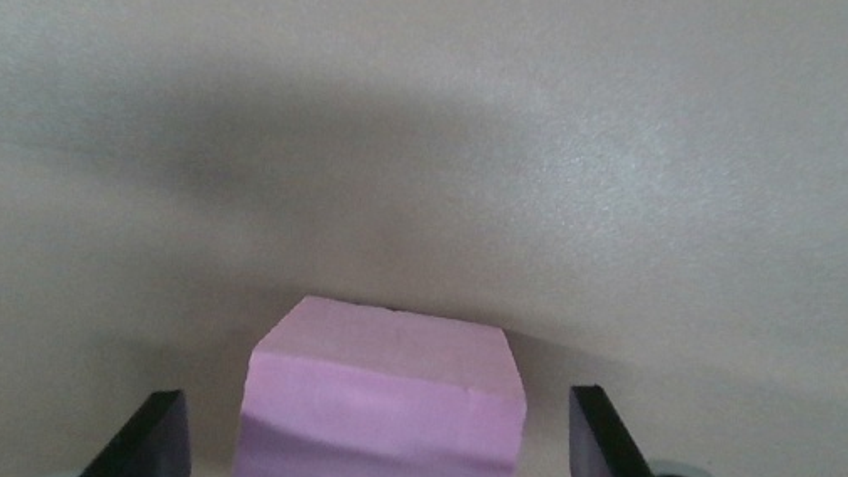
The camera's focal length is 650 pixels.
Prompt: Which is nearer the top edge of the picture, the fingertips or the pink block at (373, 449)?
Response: The fingertips are nearer the top of the picture than the pink block at (373, 449).

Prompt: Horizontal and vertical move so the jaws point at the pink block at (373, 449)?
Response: 0.1 centimetres to the left and 0.3 centimetres down, roughly.

